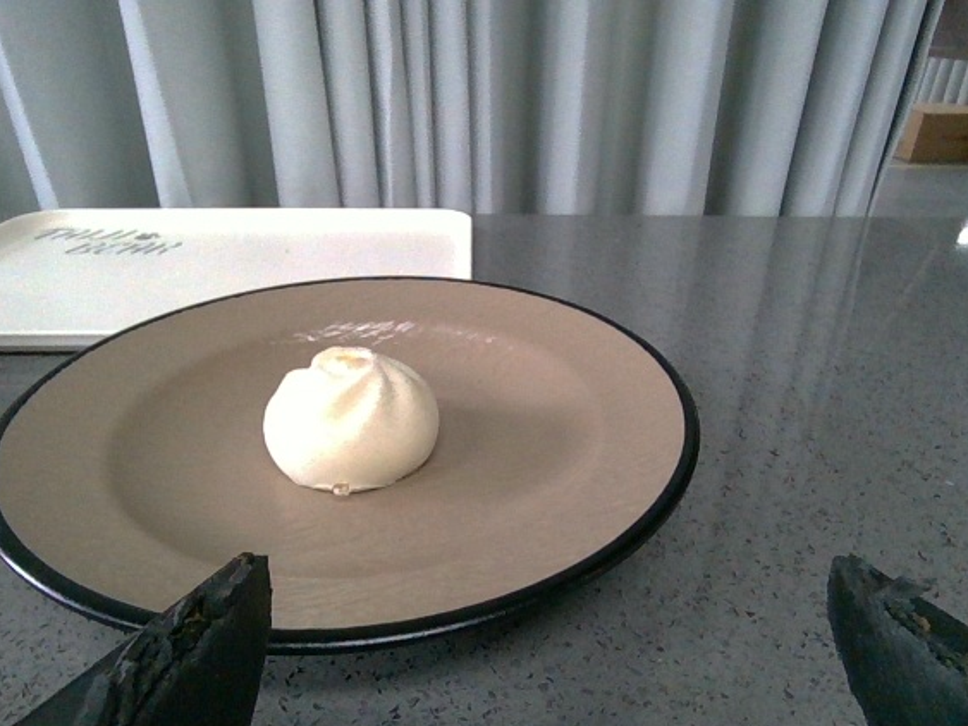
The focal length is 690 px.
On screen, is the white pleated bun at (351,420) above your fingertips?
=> Yes.
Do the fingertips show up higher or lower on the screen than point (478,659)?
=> Higher.
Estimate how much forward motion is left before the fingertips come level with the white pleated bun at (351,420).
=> 11.3cm.
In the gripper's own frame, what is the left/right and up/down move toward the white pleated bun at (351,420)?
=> 4.9cm left and 3.9cm down.
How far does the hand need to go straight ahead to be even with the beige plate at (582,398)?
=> 15.4cm.
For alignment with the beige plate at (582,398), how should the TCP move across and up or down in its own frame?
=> 3.1cm right and 5.3cm down.
